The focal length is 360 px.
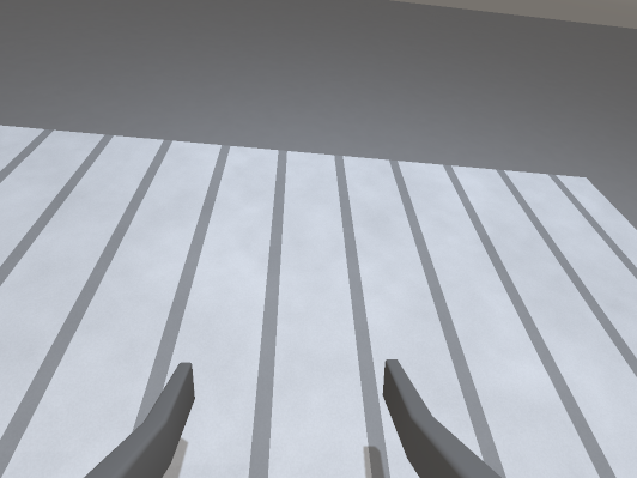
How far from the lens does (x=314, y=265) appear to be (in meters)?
0.213

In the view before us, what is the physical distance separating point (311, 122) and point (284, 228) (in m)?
1.525

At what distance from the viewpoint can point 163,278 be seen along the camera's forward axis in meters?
0.190

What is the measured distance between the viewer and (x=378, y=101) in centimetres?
192.9

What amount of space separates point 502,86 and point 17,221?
2.664 m

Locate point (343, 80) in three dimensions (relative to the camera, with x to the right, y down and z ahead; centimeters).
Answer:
(13.8, -91.0, 207.5)

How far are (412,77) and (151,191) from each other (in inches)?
91.93

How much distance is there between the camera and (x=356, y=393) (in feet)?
0.530

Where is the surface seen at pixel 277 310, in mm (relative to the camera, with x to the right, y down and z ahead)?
(-22, 38, 186)

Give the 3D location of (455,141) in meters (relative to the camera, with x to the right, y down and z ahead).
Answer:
(0.632, -0.449, 1.701)

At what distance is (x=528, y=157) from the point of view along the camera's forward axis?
1680 millimetres

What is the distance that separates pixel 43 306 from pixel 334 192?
7.46 inches

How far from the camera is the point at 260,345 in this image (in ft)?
0.561

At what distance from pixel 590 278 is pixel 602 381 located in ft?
0.251

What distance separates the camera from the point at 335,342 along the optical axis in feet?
0.586

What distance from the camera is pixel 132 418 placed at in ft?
0.459

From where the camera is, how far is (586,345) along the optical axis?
7.84 inches

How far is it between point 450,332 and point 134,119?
164.9 cm
